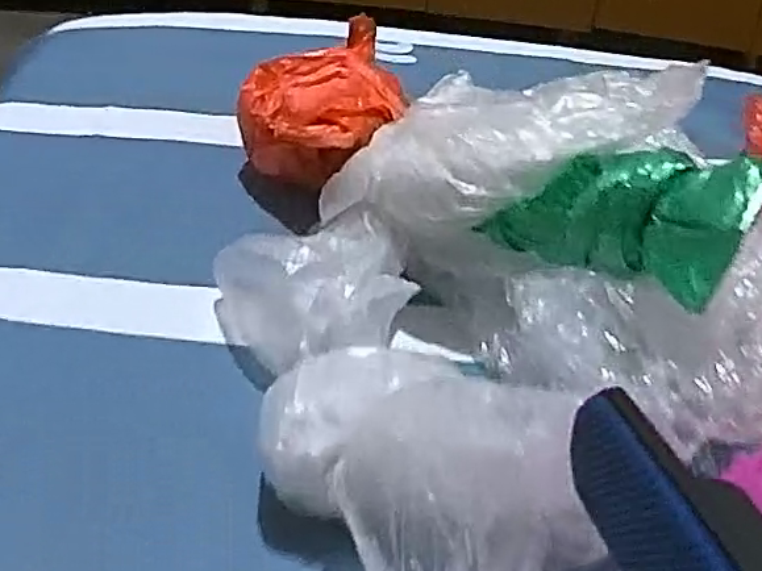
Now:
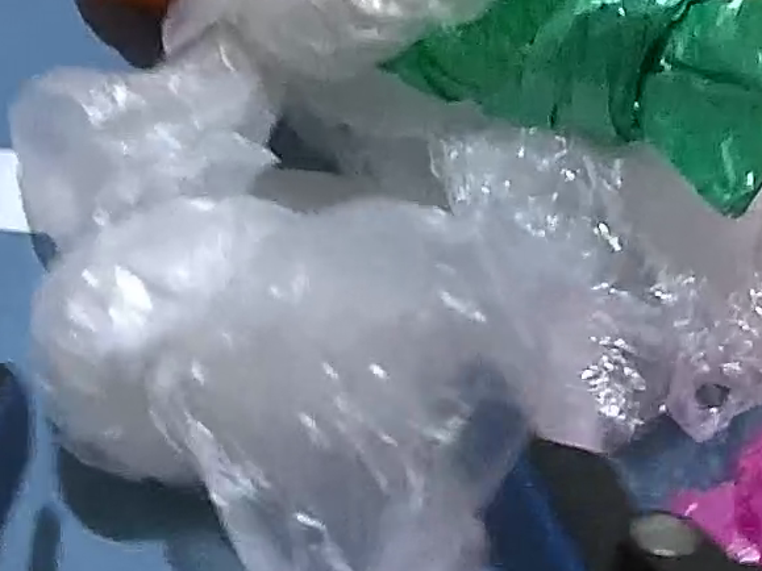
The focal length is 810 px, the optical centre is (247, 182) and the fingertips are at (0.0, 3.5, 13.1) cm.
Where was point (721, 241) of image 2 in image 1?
[702, 337]
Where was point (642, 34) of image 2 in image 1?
[642, 199]
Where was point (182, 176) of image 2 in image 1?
[354, 310]
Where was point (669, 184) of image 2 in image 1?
[661, 300]
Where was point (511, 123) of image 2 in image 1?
[559, 264]
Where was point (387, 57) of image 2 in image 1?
[478, 223]
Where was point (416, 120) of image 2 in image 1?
[497, 265]
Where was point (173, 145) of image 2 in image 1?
[345, 290]
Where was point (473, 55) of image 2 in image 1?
[534, 219]
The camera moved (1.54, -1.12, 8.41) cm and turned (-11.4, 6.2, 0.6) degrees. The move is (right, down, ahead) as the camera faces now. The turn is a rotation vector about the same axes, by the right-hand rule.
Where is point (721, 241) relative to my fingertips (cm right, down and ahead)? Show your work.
Match in image 1: (702, 337)
Lens distortion: too large to triangulate
Estimated depth ≈ 14.1 cm
Right of the camera ≈ 9.5 cm
Down from the camera ≈ 1.2 cm
Offset = (right, down, depth) - fingertips = (9.5, 1.2, 14.1) - (0.0, 3.5, 13.1) = (9.5, -2.3, 1.0) cm
If I closed now, would that point be between the fingertips? no
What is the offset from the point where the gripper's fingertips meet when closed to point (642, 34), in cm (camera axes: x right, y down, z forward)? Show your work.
Match in image 1: (642, 199)
Lens distortion: too large to triangulate
Estimated depth ≈ 14.4 cm
Right of the camera ≈ 7.8 cm
Down from the camera ≈ -2.9 cm
Offset = (right, down, depth) - fingertips = (7.8, -2.9, 14.4) - (0.0, 3.5, 13.1) = (7.8, -6.4, 1.3) cm
If I closed now, would that point be between the fingertips? no
